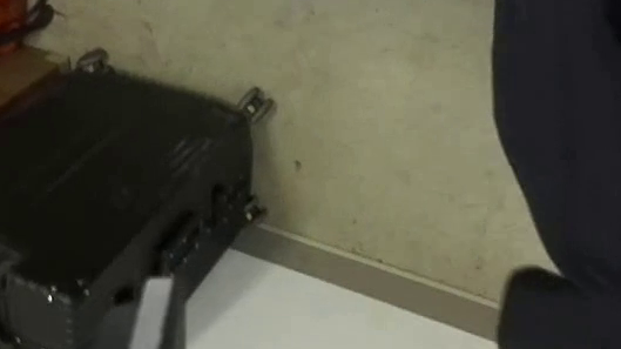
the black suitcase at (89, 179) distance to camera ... 1.34m
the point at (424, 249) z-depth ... 1.72m
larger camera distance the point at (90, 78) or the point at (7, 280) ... The point at (90, 78)
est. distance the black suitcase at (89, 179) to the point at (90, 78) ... 0.34m
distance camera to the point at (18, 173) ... 1.34m
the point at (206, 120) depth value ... 1.52m
